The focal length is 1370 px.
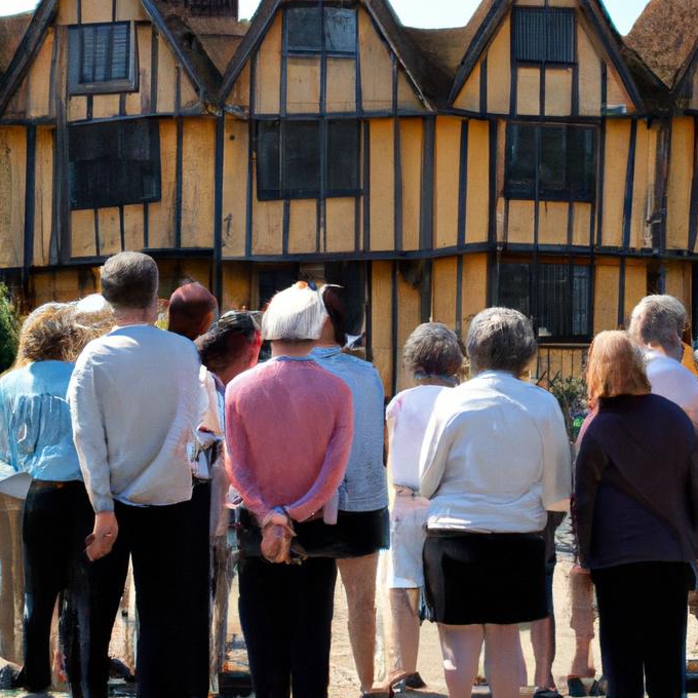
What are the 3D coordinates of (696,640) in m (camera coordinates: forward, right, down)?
(7.96, 2.03, 1.70)

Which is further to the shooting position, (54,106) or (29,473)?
(54,106)

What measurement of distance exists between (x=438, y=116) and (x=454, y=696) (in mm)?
18705

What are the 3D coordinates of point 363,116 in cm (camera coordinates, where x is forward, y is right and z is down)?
(2316, 25, -392)

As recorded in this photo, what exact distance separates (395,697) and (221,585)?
3.44 feet

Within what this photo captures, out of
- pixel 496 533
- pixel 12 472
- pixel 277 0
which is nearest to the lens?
pixel 496 533

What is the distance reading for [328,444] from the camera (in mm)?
5354

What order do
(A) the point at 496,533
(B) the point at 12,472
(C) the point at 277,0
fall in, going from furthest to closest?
(C) the point at 277,0 > (B) the point at 12,472 > (A) the point at 496,533

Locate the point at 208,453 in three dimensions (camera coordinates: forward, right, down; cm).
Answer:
(596, -61, 45)

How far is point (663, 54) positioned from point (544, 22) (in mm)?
2824

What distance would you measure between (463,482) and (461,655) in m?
0.67

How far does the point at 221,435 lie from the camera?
6.09 meters

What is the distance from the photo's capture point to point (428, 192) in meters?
23.1

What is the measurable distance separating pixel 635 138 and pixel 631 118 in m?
0.34

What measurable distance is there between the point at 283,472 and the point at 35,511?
1.34 m

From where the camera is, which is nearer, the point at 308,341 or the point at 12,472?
the point at 308,341

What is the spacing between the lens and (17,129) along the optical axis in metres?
24.6

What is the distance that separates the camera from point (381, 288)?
23552 millimetres

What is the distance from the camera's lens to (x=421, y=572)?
667cm

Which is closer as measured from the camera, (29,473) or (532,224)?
(29,473)

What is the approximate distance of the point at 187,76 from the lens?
23.5 m

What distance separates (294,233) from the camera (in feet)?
77.0

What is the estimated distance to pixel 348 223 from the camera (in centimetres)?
2334
